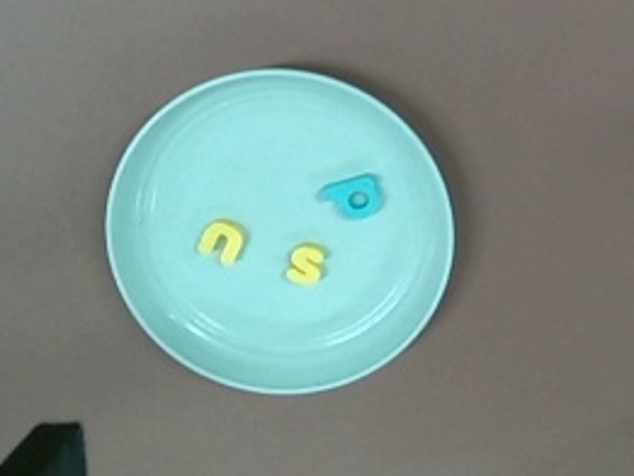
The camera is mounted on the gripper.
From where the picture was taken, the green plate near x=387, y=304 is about 577 millimetres away.
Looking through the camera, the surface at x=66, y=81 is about 552 millimetres away.
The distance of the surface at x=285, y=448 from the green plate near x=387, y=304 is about 124 millimetres.
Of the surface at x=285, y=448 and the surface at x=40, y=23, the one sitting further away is the surface at x=285, y=448.
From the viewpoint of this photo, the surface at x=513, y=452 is 618 millimetres away.
